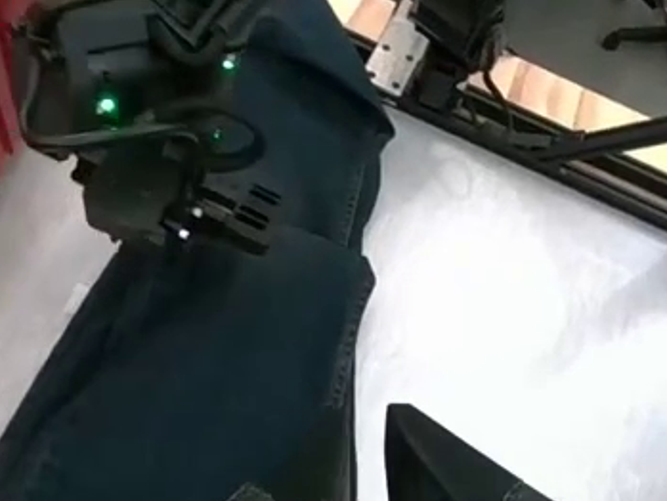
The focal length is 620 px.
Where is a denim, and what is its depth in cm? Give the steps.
Position in the image: (197, 370)
Edge pixels: (112, 260), (348, 408)
Size in pixels = √((348 - 112)² + (408 - 260)²) = 279 px
Physical size ≈ 23.5 cm
Depth = focal length × physical size / size in pixels = 620 × 23.5 / 279 = 52.2 cm
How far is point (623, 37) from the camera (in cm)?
249.9
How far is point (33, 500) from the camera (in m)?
0.42
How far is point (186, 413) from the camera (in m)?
0.47
